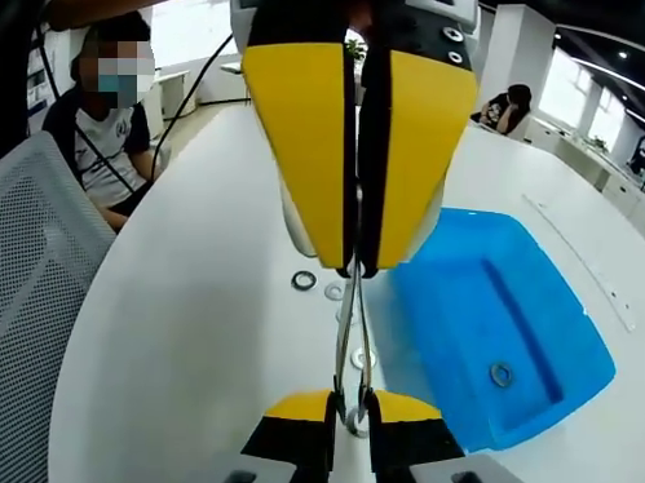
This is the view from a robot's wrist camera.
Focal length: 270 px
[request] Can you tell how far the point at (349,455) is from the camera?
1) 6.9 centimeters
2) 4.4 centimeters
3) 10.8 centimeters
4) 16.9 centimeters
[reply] 3
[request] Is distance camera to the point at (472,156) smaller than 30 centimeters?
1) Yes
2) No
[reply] 2
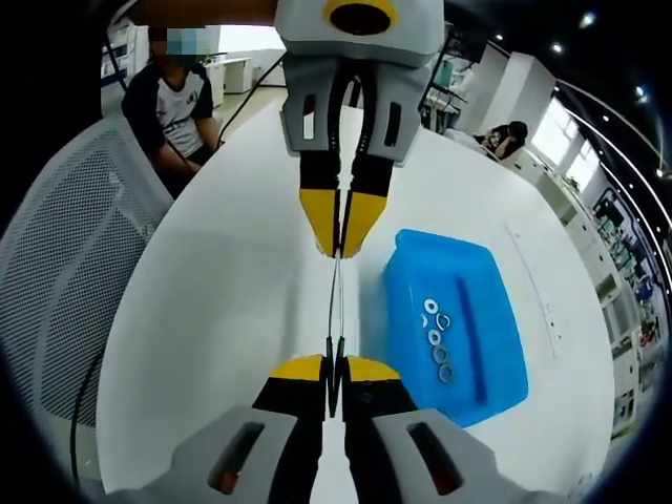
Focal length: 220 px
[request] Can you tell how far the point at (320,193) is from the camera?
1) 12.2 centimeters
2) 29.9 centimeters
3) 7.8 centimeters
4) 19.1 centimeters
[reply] 1
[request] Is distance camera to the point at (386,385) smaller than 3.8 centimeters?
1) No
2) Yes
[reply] 1
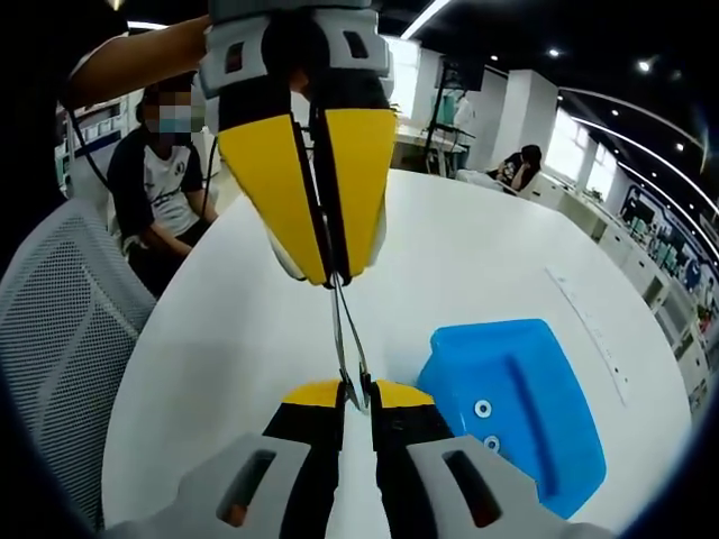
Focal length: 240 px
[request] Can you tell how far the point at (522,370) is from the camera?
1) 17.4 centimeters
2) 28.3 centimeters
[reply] 1
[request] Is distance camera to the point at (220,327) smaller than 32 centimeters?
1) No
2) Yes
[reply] 2
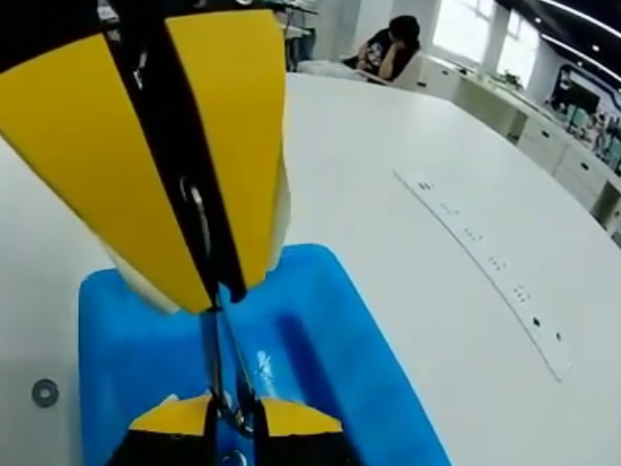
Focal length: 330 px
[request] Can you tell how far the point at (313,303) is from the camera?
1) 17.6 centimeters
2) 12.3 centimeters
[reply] 1
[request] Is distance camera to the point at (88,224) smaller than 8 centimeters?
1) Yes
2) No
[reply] 1
